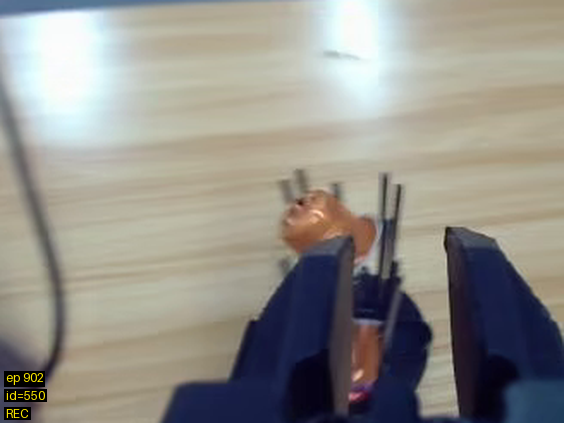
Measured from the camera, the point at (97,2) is 1.66 m away.
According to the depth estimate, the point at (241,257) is 0.42 m from the camera.
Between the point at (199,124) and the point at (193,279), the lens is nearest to the point at (193,279).
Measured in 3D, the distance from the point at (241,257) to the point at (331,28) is 0.25 m.
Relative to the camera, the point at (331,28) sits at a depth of 0.52 m.
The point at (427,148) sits 0.44 m from the camera.
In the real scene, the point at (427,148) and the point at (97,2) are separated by 1.47 m, point to point.
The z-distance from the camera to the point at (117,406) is 0.38 m.
